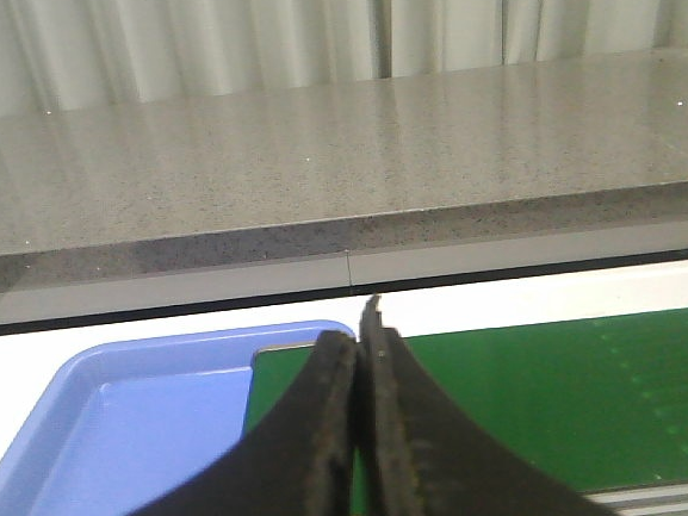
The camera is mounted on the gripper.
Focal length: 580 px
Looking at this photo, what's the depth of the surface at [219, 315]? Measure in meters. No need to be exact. 0.63
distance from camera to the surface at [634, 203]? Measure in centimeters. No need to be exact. 59
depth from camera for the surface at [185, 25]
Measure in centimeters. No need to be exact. 113
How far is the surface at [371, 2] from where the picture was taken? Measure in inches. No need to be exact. 43
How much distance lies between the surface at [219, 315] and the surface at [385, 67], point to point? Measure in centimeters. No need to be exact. 74
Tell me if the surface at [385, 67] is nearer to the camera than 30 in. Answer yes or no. No
